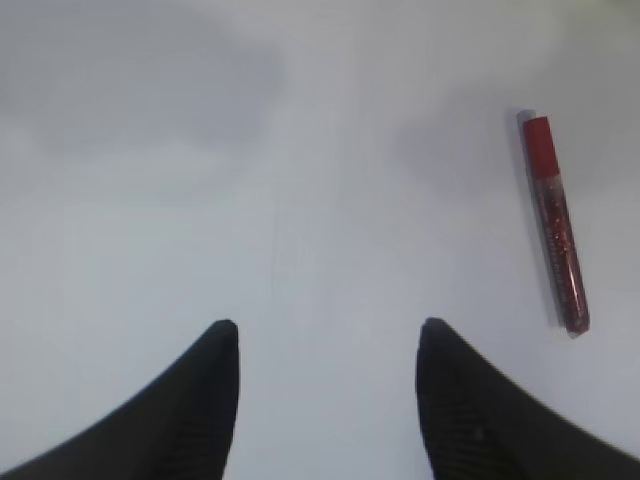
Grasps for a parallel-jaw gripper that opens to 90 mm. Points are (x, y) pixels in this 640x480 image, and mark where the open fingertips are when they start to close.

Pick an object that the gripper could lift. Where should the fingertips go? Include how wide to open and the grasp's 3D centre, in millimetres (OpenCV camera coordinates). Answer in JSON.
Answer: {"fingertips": [[522, 237], [579, 219]], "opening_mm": 36, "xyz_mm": [132, 3, 284]}

